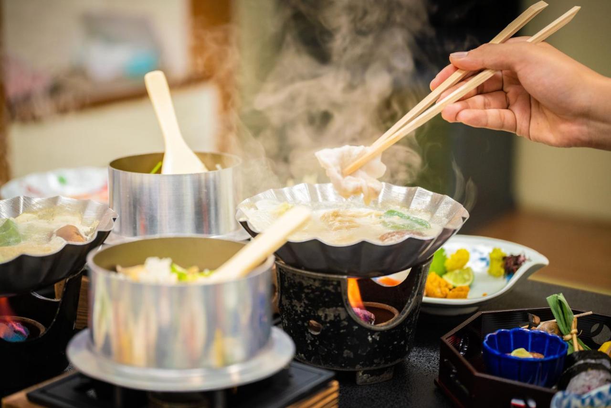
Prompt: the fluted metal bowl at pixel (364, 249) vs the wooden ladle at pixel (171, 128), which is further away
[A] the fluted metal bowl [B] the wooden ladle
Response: [B]

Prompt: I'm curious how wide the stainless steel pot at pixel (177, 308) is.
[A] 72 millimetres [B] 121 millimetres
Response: [B]

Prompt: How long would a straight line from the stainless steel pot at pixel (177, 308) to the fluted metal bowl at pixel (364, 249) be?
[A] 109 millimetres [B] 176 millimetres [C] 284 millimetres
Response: [B]

